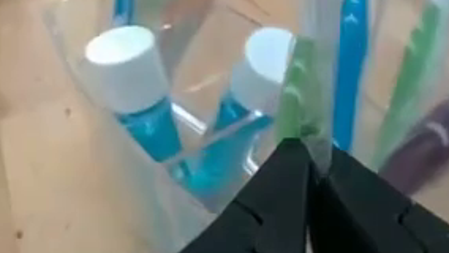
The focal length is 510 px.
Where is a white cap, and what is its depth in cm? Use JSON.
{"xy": [127, 76], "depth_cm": 15.9}
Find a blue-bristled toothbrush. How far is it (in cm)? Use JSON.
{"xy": [358, 27], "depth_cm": 15.4}
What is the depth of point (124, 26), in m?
0.19
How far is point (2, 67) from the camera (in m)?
0.34
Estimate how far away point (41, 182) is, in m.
0.25
